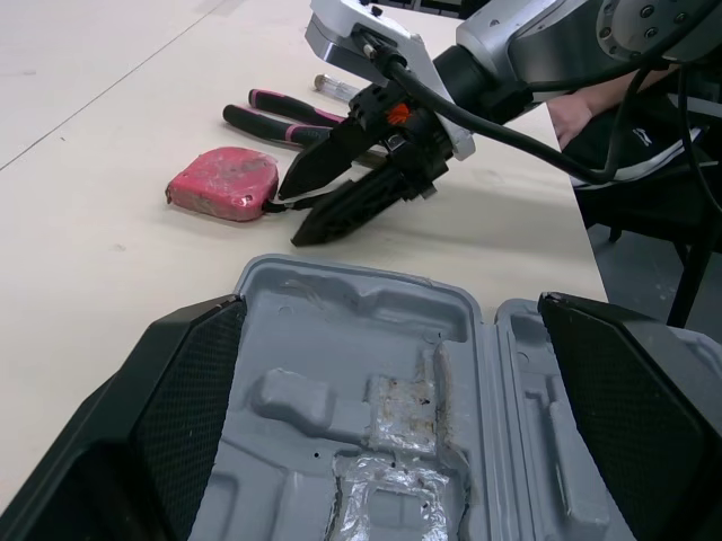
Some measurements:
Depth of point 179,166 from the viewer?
about 31 cm

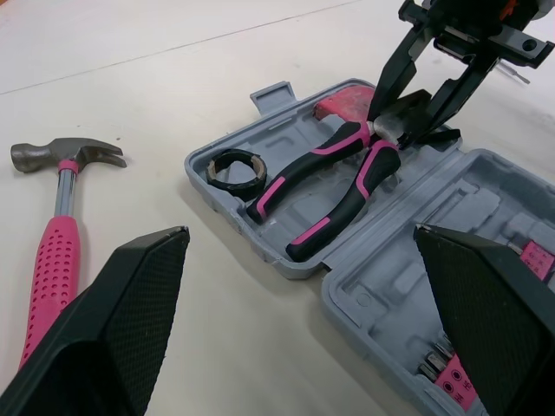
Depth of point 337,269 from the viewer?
about 19 cm

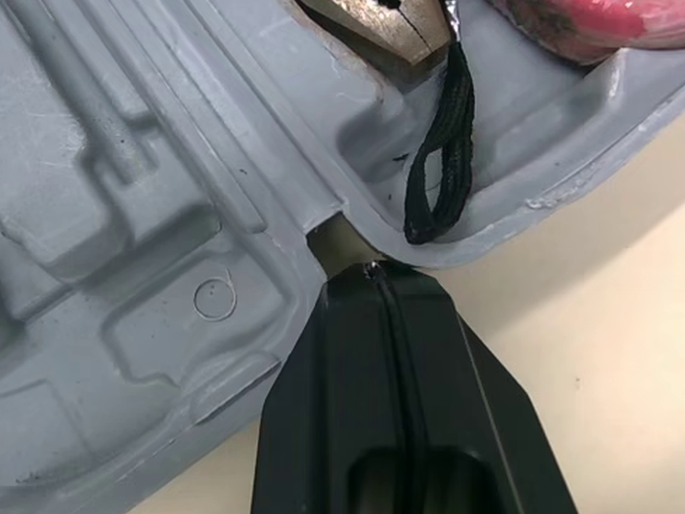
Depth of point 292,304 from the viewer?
about 9 cm

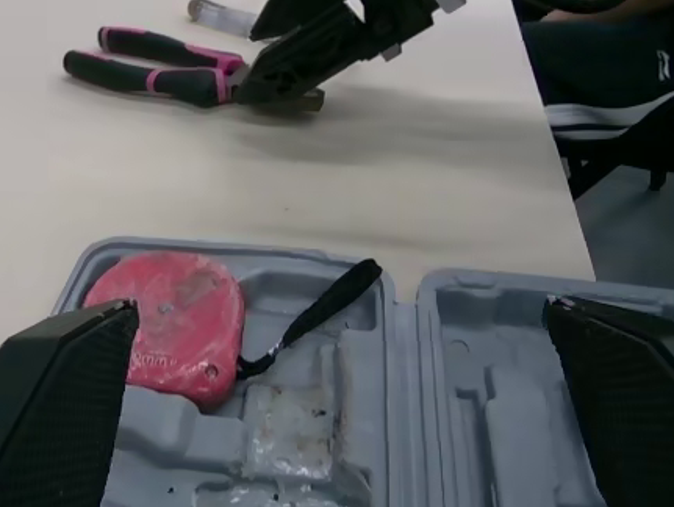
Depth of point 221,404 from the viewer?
about 20 cm

